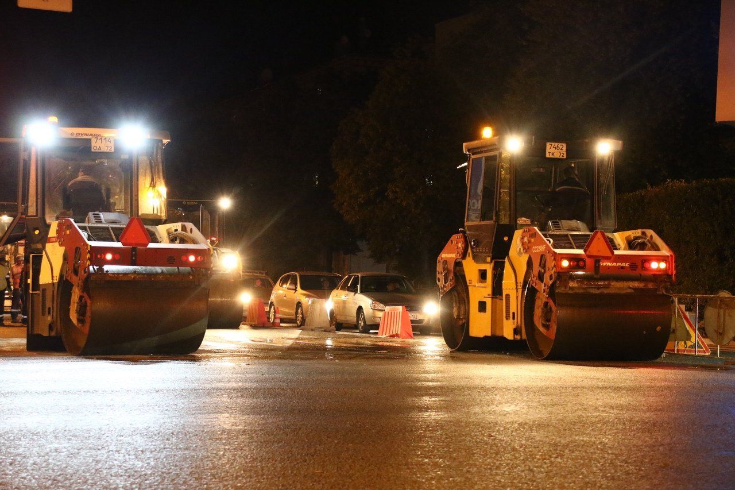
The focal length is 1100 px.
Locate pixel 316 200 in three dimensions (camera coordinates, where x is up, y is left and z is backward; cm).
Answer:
(211, 239, -5172)

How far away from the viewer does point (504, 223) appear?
54.6 feet

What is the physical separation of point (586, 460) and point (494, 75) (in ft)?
93.9

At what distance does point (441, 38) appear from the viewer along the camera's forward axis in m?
60.5

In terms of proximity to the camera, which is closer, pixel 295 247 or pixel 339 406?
pixel 339 406

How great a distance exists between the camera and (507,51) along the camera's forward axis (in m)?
33.5

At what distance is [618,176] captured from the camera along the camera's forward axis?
2608cm

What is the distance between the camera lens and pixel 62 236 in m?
15.2

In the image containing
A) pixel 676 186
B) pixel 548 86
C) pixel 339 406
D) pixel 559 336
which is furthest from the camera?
pixel 548 86

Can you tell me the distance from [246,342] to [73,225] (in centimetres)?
557

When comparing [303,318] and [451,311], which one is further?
[303,318]

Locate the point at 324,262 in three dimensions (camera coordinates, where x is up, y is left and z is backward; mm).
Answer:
(-892, 2144, -55094)

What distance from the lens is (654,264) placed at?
14.7 meters

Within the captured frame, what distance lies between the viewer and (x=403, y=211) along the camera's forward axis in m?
38.3

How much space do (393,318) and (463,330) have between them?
6.54 meters

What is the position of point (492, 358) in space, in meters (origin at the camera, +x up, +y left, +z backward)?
(-1.64, -1.82, -15.95)

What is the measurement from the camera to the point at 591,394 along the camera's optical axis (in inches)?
414

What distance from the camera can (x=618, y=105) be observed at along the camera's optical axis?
25594 mm

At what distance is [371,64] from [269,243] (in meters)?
16.7

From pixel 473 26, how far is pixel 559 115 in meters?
12.7

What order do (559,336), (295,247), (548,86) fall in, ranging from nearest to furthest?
(559,336) → (548,86) → (295,247)

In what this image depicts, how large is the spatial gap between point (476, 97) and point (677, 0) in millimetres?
11443

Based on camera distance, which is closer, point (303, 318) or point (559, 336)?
point (559, 336)
